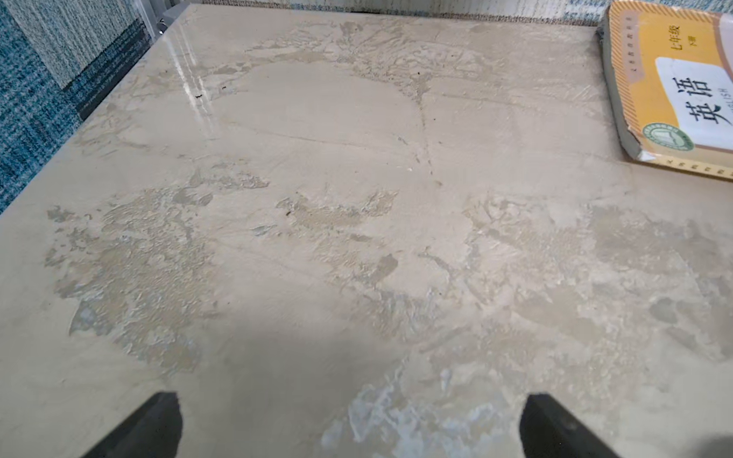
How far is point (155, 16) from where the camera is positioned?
0.37m

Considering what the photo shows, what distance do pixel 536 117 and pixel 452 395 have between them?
0.20 meters

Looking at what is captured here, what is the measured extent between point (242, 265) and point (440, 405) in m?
0.12

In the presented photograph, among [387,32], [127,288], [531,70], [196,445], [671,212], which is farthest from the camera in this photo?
[387,32]

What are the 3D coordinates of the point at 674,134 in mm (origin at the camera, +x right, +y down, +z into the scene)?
(200, -58, 238)

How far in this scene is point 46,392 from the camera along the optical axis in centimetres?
15.9

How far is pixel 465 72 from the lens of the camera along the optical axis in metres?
0.30

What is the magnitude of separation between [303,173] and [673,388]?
0.21 meters

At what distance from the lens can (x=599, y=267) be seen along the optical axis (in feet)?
0.65

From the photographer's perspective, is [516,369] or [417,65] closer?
[516,369]

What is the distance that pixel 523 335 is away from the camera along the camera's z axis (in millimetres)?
177

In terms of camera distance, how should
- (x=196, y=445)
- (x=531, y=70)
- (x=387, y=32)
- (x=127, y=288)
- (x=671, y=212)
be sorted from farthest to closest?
(x=387, y=32)
(x=531, y=70)
(x=671, y=212)
(x=127, y=288)
(x=196, y=445)

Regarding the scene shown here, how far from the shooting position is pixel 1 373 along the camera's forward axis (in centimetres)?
16.3

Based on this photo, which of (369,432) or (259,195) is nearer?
(369,432)

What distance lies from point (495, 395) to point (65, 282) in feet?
0.72

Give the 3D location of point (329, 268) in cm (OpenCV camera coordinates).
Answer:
(-2.1, 1.9, 19.5)

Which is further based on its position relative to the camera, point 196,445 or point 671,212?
point 671,212

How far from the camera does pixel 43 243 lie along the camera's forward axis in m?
0.20

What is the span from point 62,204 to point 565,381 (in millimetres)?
291

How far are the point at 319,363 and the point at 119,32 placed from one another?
0.39 m

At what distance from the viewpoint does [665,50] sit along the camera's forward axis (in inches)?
11.49

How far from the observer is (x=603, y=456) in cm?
7.4

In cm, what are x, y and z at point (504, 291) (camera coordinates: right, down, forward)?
(7.0, 2.9, 19.0)
